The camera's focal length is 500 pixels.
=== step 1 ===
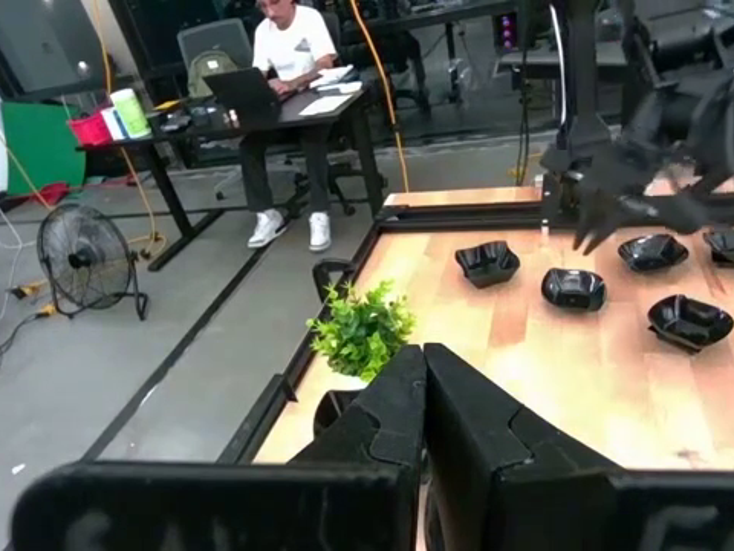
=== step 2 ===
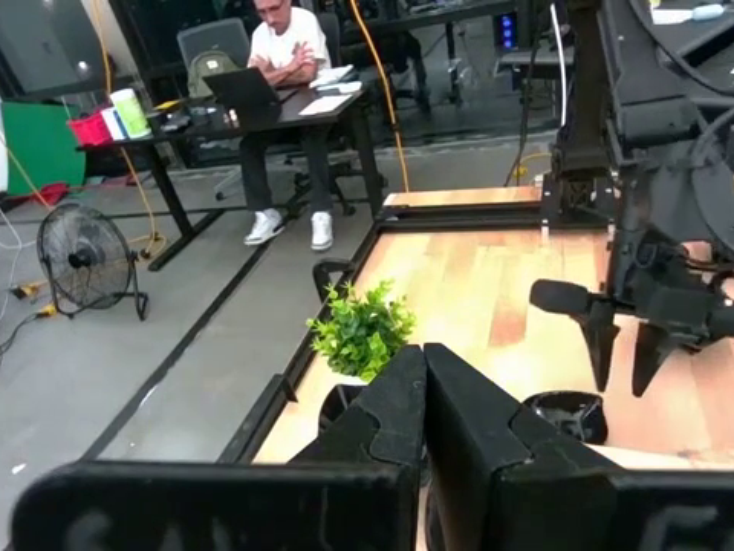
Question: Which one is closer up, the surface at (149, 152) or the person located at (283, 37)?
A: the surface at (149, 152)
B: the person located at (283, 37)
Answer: B

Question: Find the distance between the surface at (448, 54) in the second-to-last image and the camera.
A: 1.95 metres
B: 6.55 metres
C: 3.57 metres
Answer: C

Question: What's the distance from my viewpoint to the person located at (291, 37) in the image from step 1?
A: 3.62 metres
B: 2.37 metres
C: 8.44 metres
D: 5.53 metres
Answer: B

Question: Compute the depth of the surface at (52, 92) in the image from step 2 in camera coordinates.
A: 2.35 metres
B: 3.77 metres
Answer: B

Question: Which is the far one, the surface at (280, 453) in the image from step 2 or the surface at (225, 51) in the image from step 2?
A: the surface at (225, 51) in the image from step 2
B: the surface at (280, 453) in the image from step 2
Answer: A

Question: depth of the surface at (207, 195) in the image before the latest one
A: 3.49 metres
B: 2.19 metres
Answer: A

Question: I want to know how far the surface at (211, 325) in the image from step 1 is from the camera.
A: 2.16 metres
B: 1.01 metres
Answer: A

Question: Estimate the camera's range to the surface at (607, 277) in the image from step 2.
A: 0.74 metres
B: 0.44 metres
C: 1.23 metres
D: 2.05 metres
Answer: B

